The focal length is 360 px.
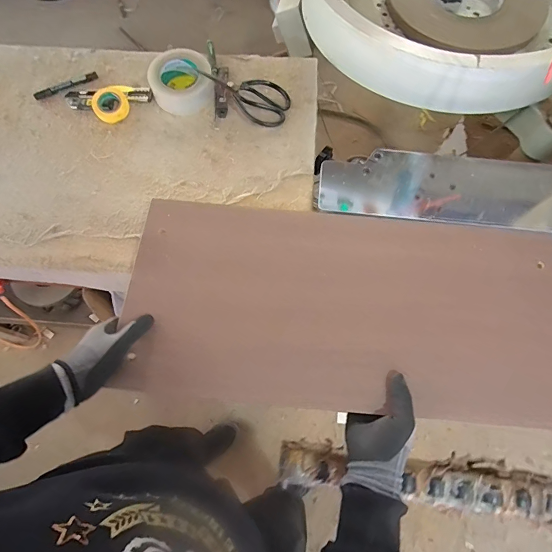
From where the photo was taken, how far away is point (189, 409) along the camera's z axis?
4.628ft

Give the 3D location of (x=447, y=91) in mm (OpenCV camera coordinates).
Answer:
(324, -349, 683)

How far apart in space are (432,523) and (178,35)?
2.666m

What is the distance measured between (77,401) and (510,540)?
158.1 centimetres

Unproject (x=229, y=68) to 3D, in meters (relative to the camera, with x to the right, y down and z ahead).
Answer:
(-0.097, -0.432, 0.750)

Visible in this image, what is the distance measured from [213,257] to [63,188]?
32.4 cm

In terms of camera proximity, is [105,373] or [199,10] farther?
[199,10]

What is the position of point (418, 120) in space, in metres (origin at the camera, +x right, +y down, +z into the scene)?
(0.719, -0.787, 1.821)

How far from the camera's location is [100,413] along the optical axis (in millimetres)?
1375

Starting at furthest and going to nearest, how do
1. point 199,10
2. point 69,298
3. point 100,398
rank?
point 199,10 → point 100,398 → point 69,298

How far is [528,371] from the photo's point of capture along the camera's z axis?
0.559 m

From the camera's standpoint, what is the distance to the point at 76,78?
2.398 feet

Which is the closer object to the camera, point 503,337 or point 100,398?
point 503,337

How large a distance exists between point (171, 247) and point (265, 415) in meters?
1.047

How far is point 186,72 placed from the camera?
74.0 cm

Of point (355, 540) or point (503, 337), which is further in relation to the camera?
point (503, 337)

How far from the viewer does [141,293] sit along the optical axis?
554mm

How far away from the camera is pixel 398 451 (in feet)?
1.485

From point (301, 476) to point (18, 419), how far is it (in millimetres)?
369

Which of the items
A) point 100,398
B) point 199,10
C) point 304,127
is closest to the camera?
point 304,127

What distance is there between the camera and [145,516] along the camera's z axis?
0.304 metres

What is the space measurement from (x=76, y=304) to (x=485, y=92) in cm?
129.3

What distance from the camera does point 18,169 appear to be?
67.5 centimetres
